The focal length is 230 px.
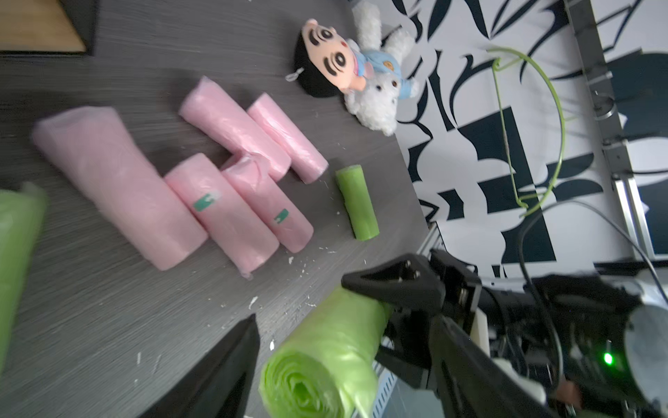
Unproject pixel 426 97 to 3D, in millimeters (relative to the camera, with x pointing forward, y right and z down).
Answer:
(708, 261, -294)

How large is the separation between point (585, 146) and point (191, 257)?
0.813m

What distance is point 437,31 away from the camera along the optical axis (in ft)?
2.108

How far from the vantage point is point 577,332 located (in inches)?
6.19

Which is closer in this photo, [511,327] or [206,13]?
[511,327]

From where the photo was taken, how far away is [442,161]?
73.8 centimetres

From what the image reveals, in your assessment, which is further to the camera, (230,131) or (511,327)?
(230,131)

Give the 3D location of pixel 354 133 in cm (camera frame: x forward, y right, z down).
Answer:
(55.8, 3.5, -15.1)

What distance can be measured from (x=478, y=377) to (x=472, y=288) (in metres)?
0.121

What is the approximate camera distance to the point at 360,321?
152 mm

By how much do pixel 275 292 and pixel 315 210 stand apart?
0.145 metres

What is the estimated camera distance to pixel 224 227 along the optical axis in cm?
25.2

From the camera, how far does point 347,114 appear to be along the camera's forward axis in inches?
21.65

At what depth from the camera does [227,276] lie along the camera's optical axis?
283 millimetres

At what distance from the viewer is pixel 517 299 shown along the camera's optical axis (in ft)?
0.656

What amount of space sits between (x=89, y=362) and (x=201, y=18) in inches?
15.28

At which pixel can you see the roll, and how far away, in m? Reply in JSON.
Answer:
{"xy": [325, 355], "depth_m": 0.117}

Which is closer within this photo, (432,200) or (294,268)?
(294,268)
